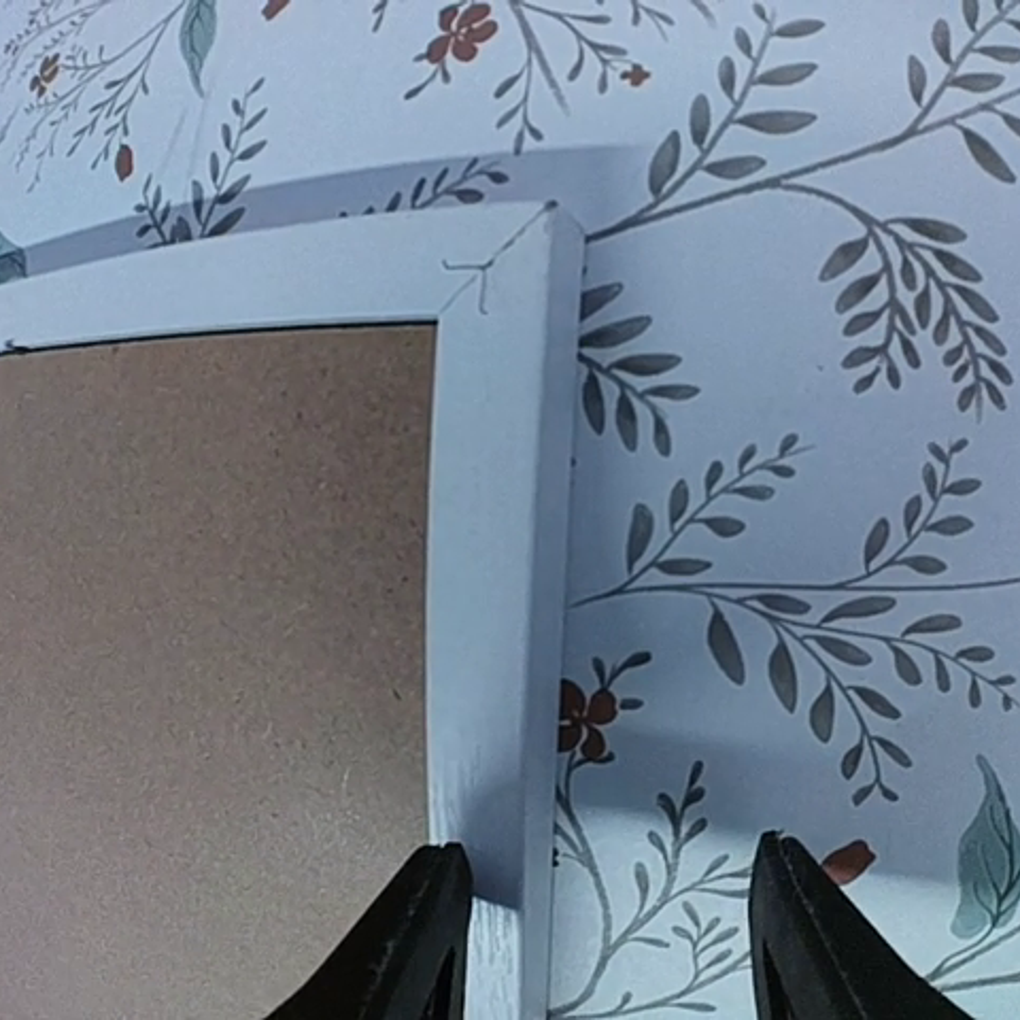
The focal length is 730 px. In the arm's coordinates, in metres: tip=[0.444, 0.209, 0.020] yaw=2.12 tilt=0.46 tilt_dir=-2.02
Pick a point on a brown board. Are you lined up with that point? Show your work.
Brown board: pixel (171, 785)
Spot straight below the gripper: (627, 835)
Gap right in the image ~ -0.089 m
Gap up in the image ~ -0.002 m
Image right, in the arm's axes = (cos(yaw), sin(yaw)) = (cos(2.12), sin(2.12)) = (-0.522, 0.853)
Image up, in the arm's axes = (-sin(yaw), cos(yaw)) = (-0.853, -0.522)
Move = gap right * image right + gap up * image up = -0.089 * (-0.522, 0.853) + (-0.002) * (-0.853, -0.522) = (0.048, -0.075) m
Target = tip + move = (0.444, 0.209) + (0.048, -0.075) = (0.492, 0.134) m
Length of the move = sqrt(0.048**2 + (-0.075)**2) = 0.089 m
Lined up (within 0.02 m)? 0.089 >= 0.02, so no
